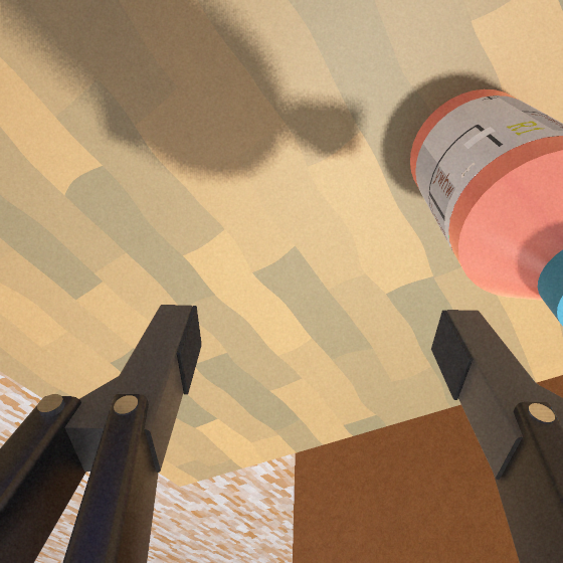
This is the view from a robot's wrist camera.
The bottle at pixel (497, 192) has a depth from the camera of 13.9 centimetres.
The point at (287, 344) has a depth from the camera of 32.5 centimetres.
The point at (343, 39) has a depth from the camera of 19.3 centimetres.
